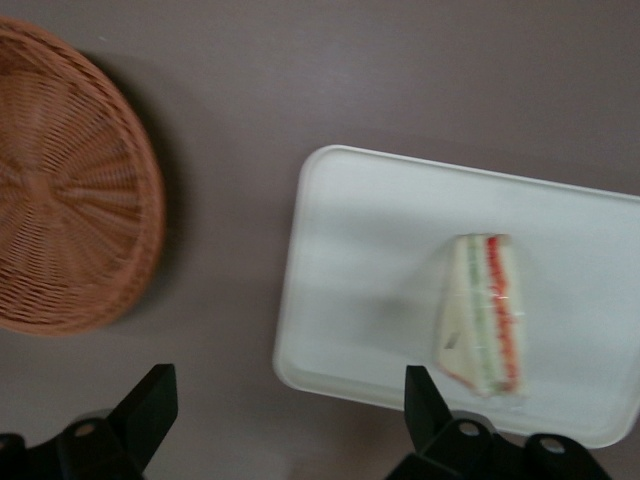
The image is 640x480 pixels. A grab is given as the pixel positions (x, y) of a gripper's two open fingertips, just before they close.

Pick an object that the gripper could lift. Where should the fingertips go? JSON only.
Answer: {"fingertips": [[440, 297], [542, 311]]}

